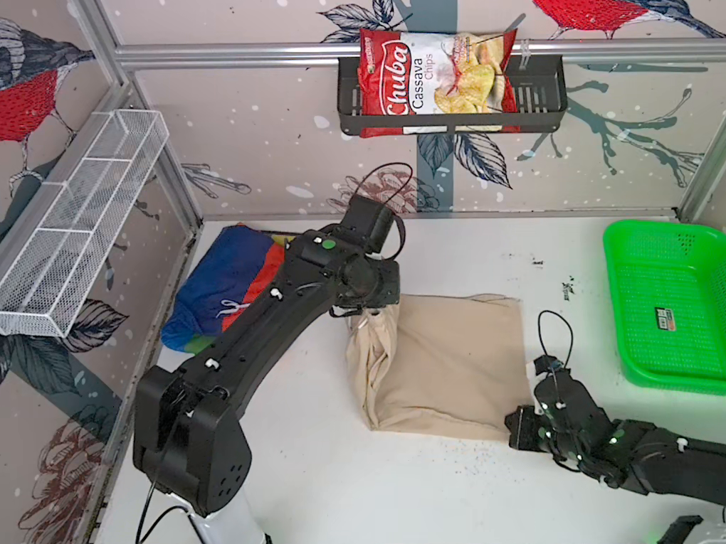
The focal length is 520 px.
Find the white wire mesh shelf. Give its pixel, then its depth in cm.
(114, 153), 92.2 cm
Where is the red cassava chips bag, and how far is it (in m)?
(476, 85), 0.909 m
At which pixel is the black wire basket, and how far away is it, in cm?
(542, 107), 97.2 cm
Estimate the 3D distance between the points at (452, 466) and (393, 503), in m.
0.11
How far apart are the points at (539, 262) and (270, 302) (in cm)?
75.6
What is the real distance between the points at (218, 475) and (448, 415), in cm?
49.2
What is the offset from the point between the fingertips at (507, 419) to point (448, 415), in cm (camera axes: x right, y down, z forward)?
-10.1, -0.6, 0.5
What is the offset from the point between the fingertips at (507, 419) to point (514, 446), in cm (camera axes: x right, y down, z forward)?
-0.8, 0.6, -11.0
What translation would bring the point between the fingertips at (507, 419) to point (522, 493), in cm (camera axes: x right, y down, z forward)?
1.6, 10.4, -4.8
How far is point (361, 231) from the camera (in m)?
0.66
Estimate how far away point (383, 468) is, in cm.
86.6
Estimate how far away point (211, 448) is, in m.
0.45
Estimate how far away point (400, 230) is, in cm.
69.8
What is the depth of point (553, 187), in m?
1.25
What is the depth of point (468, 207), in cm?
127.6
